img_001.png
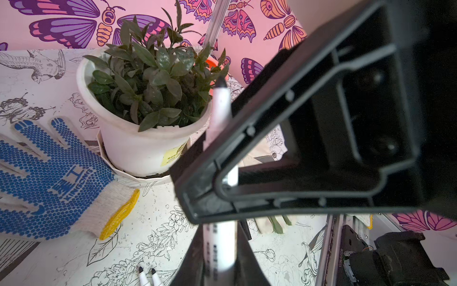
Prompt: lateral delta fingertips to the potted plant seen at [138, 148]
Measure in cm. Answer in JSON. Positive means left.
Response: {"left_cm": 10.1}

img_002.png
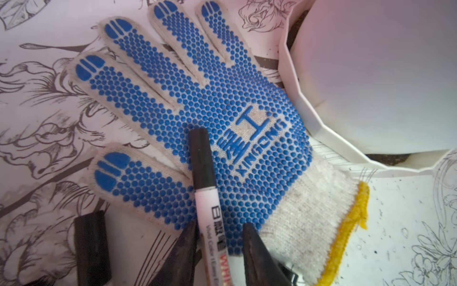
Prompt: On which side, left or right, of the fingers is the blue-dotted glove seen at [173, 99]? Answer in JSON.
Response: {"estimate": "left"}

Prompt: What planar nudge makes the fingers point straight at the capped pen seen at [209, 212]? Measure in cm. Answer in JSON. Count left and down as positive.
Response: {"left_cm": 0.5, "down_cm": -1.6}

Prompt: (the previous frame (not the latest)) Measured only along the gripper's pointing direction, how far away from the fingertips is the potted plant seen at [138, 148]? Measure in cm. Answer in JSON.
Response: {"estimate_cm": 12.0}

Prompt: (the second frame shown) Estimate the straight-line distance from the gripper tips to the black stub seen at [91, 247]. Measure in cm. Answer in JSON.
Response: {"estimate_cm": 6.6}

